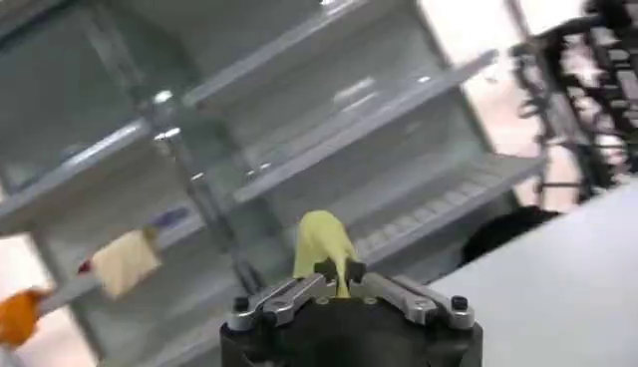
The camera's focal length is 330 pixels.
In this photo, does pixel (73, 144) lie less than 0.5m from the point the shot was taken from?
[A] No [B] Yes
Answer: [A]
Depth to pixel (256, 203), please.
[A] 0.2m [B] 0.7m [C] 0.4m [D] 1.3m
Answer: [D]
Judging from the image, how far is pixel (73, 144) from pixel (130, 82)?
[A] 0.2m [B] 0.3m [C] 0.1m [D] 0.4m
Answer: [D]
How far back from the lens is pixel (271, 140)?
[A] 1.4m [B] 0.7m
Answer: [A]
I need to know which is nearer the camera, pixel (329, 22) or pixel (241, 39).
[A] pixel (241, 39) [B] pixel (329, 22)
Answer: [B]
